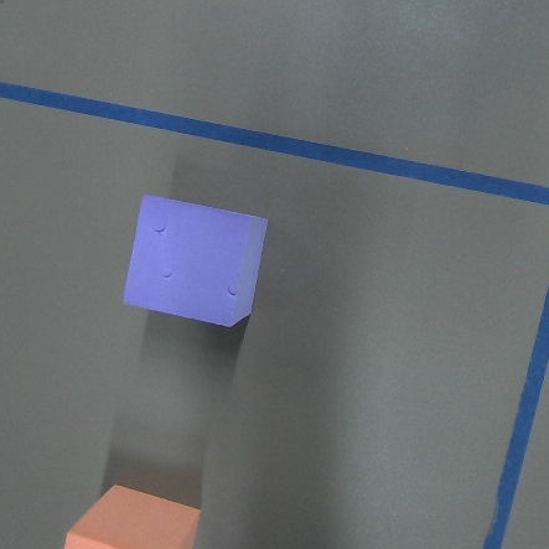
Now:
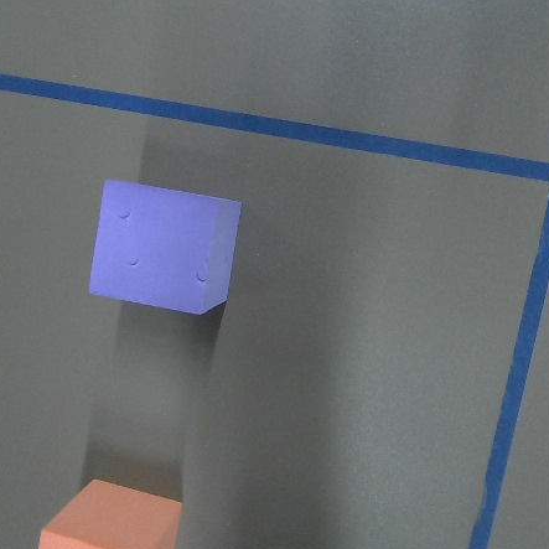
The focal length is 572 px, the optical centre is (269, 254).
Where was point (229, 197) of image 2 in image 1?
[257, 215]
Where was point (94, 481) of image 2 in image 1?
[115, 487]
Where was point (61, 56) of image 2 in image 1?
[98, 74]
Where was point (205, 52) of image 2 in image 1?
[237, 75]
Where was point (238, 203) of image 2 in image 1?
[265, 221]
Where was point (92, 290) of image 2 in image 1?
[126, 301]
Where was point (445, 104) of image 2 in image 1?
[466, 132]
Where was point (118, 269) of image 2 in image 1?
[152, 281]
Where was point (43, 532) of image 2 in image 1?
[69, 534]
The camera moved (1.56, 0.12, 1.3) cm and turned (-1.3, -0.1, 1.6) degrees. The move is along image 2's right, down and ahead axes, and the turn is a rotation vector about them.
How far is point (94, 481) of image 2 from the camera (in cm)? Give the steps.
Match in image 1: (115, 487)
Lens distortion: small
Corrected for the turn = (115, 487) rotated by (1.3, 0.1, -1.6) degrees = (124, 476)
Shift in x = 124 - 94 = 30 px
Pixels from centre = 124 - 269 = -145 px
Depth = (focal length × move right - pixels from centre × move ahead) / shift = (572 × 1.56 - (-145) × 1.3) / 30 = (892.32 - (-188.5)) / 30 = 1080.82 / 30 = 36.0 cm
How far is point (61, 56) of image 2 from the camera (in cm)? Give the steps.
Match in image 1: (98, 74)
Lens distortion: small
Corrected for the turn = (98, 74) rotated by (1.3, 0.1, -1.6) degrees = (93, 65)
Shift in x = 93 - 61 = 32 px
Pixels from centre = 93 - 269 = -176 px
Depth = (focal length × move right - pixels from centre × move ahead) / shift = (572 × 1.56 - (-176) × 1.3) / 32 = (892.32 - (-228.8)) / 32 = 1121.12 / 32 = 35.0 cm
